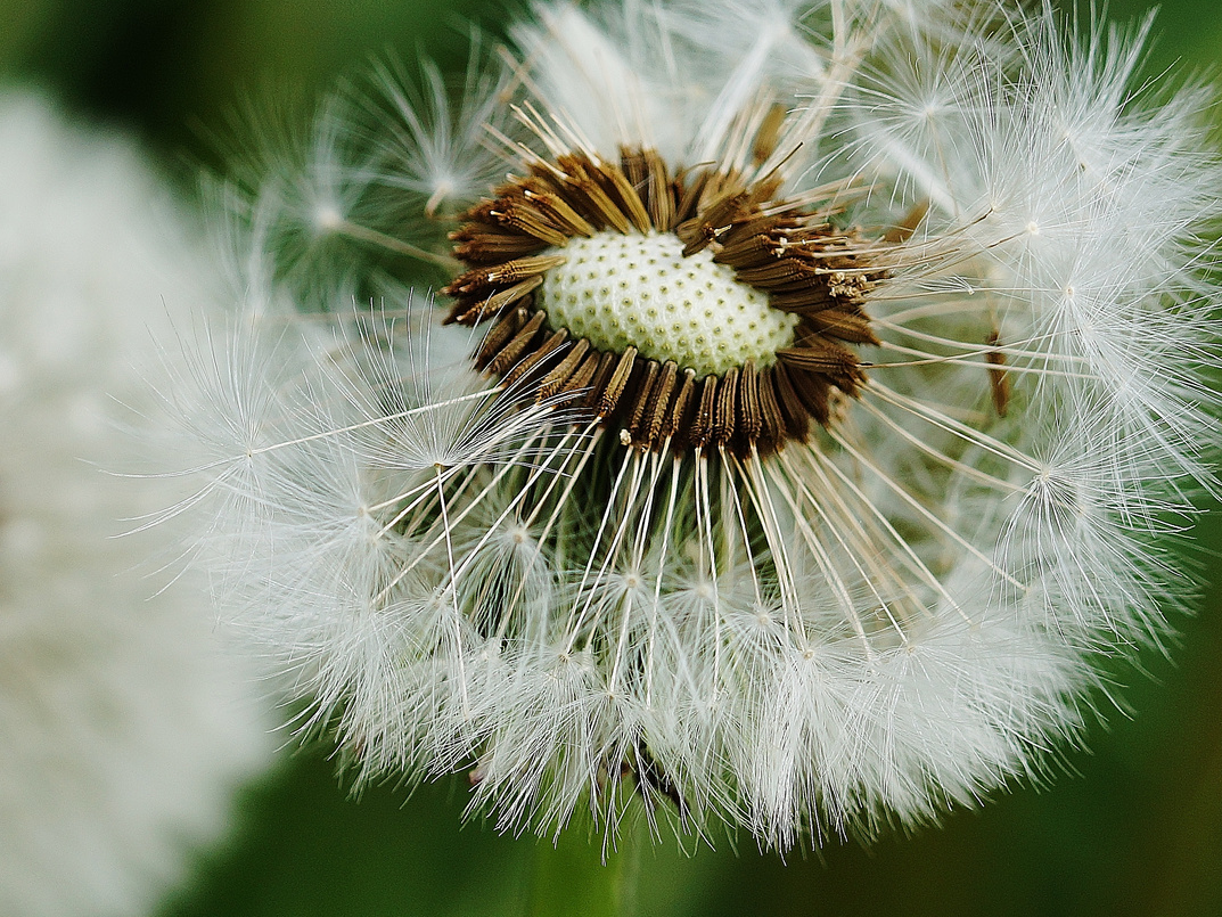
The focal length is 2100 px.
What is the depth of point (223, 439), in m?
0.08
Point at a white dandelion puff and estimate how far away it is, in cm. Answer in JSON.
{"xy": [754, 391], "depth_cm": 7.7}
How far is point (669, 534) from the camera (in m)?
0.08
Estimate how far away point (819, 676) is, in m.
0.08
